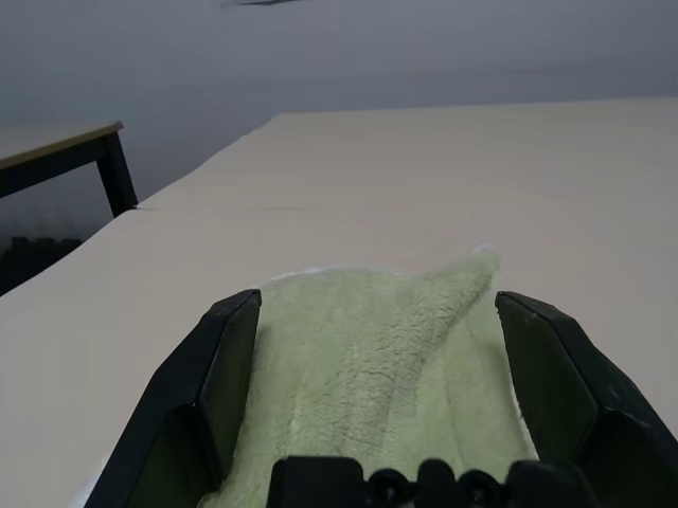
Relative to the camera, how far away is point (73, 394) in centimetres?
21.2

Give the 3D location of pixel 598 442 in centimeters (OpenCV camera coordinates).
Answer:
(4.8, 3.4, 7.6)

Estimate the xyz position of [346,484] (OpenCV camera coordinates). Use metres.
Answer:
(0.001, 0.034, 0.064)

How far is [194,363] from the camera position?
82mm

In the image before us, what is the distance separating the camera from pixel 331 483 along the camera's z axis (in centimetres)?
6.4

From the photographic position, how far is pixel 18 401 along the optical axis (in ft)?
0.691

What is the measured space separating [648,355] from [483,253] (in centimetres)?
12.9

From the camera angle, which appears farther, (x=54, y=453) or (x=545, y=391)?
(x=54, y=453)

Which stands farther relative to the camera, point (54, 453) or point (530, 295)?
point (530, 295)

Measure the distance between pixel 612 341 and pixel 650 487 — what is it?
0.183 meters

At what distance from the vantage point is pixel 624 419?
7.2 centimetres

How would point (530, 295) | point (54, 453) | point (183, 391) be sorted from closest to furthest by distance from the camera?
point (183, 391), point (54, 453), point (530, 295)

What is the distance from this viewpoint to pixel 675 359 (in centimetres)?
20.8

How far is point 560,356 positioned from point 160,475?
3.15 inches

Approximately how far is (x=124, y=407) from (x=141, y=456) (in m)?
0.161

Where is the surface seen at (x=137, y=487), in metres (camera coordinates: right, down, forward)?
(-0.030, 0.034, 0.061)

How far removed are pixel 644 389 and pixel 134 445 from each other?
0.216m

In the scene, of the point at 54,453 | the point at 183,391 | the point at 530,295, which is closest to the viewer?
the point at 183,391

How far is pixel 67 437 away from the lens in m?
0.188

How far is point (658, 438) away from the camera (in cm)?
6.8

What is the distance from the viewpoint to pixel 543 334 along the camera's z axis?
3.80 inches

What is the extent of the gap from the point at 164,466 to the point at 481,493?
5.2cm

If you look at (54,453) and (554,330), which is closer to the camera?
(554,330)
